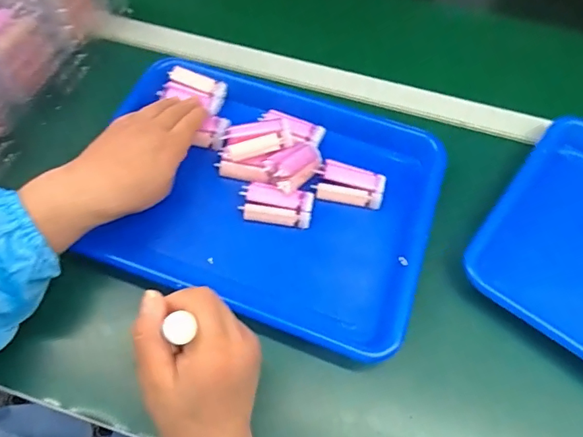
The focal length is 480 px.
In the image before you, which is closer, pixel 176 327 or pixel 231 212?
pixel 176 327

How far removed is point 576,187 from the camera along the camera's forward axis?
514 mm

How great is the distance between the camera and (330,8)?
0.745m

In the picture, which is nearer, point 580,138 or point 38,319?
point 38,319

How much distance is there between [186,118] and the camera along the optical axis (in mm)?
464

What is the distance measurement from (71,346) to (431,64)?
61.3 centimetres

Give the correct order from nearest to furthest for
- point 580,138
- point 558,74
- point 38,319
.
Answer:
point 38,319 < point 580,138 < point 558,74

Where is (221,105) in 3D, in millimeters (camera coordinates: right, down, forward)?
(-77, -125, 520)

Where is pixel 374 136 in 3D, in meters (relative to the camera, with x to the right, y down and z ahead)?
(0.088, -0.088, 0.508)

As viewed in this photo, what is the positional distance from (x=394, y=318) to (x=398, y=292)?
0.027 m

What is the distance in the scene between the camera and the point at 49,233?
1.211ft

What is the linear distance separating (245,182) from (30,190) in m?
0.193

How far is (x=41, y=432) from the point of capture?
1.643ft

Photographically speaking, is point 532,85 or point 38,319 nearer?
point 38,319

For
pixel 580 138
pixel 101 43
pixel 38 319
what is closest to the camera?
pixel 38 319

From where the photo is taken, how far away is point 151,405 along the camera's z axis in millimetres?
300

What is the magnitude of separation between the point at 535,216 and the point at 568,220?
0.051 m

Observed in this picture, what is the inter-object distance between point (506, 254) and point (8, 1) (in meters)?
0.578

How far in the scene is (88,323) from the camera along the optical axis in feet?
1.366

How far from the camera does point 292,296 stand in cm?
42.6

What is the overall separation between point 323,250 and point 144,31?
1.266ft

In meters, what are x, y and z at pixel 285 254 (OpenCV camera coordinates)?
(-0.006, 0.033, 0.451)

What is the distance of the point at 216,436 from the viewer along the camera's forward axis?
30.9cm
